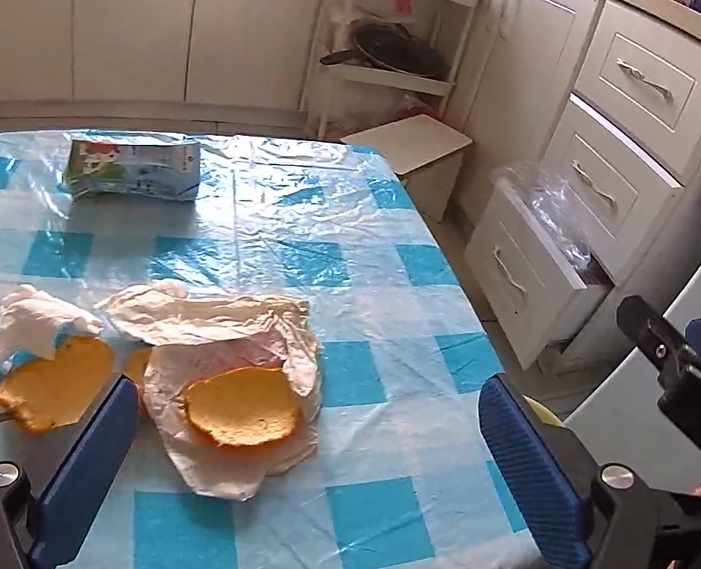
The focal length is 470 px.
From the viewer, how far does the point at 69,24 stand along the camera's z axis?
1.018m

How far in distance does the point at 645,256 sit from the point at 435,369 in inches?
22.77

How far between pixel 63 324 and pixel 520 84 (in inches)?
41.10

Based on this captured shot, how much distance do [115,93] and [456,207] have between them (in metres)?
1.091

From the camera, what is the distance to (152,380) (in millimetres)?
252

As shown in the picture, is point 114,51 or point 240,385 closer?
point 240,385

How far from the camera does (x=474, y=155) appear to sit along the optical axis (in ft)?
3.830

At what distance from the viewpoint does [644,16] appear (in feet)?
1.961

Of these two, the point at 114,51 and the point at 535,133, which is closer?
the point at 535,133

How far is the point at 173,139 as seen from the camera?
1.603ft

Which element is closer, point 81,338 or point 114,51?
point 81,338

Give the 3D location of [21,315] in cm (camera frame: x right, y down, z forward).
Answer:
(-19.5, 2.2, 22.7)

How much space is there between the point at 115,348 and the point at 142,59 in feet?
4.039

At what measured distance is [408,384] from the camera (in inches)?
12.99

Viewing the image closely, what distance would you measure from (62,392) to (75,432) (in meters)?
0.184

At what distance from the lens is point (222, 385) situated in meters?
0.265

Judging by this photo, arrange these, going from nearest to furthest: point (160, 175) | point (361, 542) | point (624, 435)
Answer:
point (361, 542) < point (160, 175) < point (624, 435)

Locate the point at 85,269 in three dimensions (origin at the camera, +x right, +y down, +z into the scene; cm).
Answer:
(-21.1, -0.9, 32.9)

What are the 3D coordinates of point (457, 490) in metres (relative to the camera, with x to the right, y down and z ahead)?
(0.071, 0.133, 0.273)

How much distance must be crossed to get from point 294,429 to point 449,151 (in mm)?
929

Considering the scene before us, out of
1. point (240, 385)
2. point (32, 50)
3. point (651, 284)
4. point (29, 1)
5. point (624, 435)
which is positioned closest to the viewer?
point (240, 385)

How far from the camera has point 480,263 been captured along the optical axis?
0.994m

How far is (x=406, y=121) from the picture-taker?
3.713 ft
